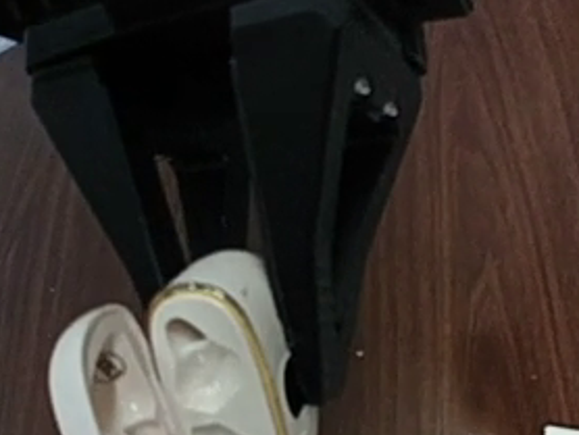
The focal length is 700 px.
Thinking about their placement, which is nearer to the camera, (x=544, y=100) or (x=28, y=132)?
(x=544, y=100)

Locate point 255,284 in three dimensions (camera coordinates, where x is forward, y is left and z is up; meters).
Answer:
(0.127, 0.006, -0.012)

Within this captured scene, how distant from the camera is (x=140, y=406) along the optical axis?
128mm

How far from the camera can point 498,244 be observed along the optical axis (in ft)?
1.130

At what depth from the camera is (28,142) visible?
634 mm

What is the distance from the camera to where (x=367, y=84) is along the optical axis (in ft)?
0.435

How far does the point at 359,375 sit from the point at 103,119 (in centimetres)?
24.7

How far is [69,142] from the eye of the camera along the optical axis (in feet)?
0.452

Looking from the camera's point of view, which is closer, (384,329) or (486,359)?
(486,359)

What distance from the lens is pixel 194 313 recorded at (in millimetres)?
121

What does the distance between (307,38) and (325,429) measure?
0.265m

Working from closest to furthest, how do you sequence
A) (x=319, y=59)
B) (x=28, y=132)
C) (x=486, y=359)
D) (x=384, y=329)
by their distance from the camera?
1. (x=319, y=59)
2. (x=486, y=359)
3. (x=384, y=329)
4. (x=28, y=132)

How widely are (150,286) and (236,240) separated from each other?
0.032 m

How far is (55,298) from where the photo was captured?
499mm

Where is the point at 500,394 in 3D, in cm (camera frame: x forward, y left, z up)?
(30.6, -9.8, -8.1)

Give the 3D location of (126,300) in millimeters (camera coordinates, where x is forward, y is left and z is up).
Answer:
(459, 110, -55)

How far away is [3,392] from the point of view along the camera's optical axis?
1.576ft

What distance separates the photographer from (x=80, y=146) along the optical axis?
13.7cm

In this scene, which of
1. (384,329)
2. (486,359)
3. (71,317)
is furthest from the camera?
(71,317)

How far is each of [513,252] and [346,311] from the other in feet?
0.715

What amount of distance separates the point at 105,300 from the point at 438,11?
37.4 centimetres

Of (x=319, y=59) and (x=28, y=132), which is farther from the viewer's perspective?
(x=28, y=132)
